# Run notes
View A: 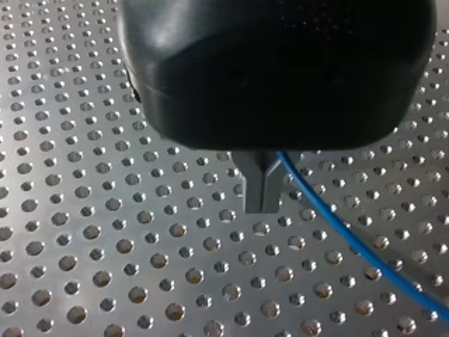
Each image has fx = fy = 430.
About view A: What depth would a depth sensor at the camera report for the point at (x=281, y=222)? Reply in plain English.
9.2in or so.

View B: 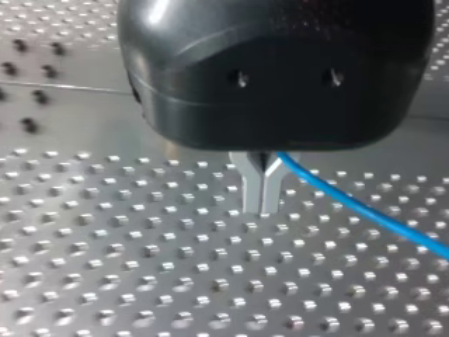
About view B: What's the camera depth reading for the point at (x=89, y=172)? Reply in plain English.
It's roughly 11.1in from the lens.

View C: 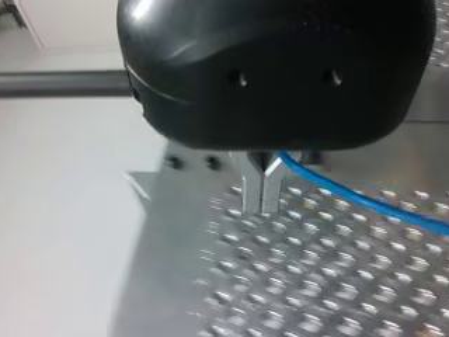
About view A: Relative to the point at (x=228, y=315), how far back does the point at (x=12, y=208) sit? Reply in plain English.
The gap is 1.4in.

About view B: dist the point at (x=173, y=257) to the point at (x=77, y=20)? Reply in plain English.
Best guess: 10.0in.

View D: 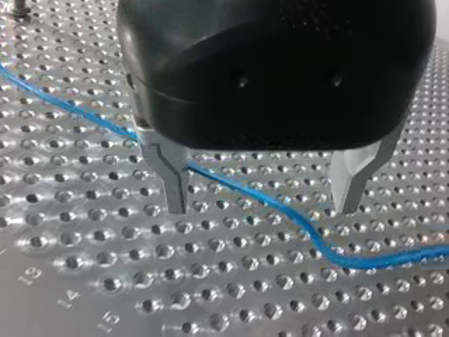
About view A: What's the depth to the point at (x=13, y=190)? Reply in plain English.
Its depth is about 9.5in.

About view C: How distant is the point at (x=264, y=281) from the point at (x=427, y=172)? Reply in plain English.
It comes to 5.3in.

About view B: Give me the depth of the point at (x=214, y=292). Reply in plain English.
Depth: 9.3in.

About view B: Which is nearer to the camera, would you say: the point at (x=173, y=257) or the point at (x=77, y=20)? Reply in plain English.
Pretty sure it's the point at (x=173, y=257).

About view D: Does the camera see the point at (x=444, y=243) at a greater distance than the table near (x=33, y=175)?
Yes

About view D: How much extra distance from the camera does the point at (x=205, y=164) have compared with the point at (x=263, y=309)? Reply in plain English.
The point at (x=205, y=164) is 2.8in farther back.

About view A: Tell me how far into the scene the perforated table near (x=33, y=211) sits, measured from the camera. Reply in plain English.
Approximately 9.1in.

